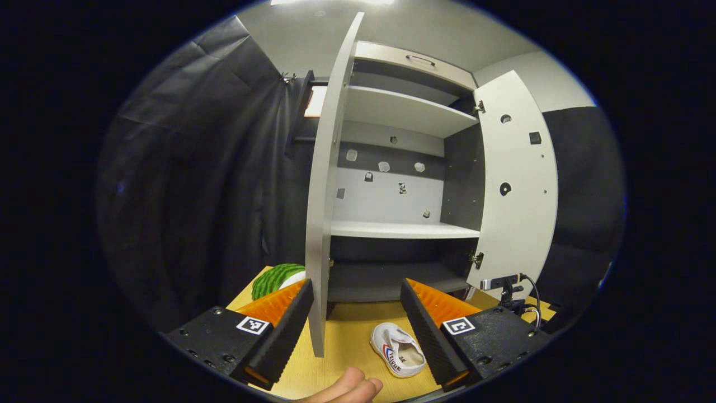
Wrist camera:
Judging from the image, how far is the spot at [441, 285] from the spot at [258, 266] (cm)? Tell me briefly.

The real-world distance between the spot at [441, 285] and the spot at [258, 266] is approximately 93.7cm.

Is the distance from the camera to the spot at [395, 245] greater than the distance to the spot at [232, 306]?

Yes.

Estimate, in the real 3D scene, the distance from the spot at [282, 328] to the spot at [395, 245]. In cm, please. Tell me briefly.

The Euclidean distance from the spot at [282, 328] to the spot at [395, 245] measures 64.8cm.

